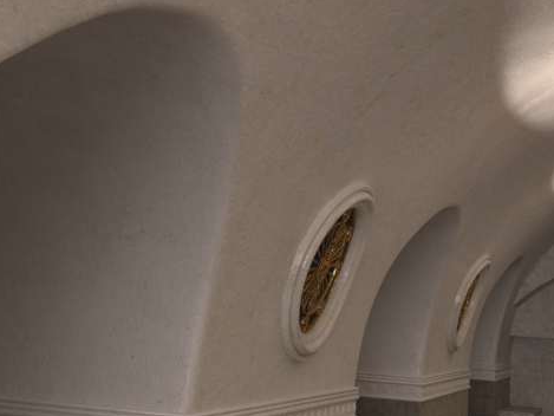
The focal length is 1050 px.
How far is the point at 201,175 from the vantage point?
5133 mm

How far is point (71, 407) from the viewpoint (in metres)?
5.57

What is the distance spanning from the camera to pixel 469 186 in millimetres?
9454

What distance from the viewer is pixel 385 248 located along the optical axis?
8.27 metres

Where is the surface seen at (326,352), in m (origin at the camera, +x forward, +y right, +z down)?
(7.57, 0.36, 1.03)

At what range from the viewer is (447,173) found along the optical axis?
852 cm

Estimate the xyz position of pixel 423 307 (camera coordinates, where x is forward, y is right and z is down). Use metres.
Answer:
(10.99, 1.54, 1.04)

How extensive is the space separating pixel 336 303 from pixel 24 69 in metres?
3.21

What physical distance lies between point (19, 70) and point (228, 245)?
4.42 ft

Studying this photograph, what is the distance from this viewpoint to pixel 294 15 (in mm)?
4567

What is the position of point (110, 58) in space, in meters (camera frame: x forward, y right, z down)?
(4.62, -0.73, -0.66)

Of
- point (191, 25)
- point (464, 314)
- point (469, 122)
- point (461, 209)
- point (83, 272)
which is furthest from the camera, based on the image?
point (464, 314)

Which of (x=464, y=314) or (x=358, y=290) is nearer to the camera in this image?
(x=358, y=290)

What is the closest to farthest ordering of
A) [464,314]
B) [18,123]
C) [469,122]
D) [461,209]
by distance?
[18,123] → [469,122] → [461,209] → [464,314]

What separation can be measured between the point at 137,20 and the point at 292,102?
48.2 inches

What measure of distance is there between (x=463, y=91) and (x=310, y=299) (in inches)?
69.2

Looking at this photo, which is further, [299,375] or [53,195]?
[299,375]

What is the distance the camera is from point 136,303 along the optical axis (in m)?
5.50

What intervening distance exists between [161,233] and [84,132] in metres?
0.64

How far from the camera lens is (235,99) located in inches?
186

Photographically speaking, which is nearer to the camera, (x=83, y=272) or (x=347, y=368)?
(x=83, y=272)

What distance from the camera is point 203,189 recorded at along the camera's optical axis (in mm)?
5175

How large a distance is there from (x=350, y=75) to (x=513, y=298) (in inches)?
475
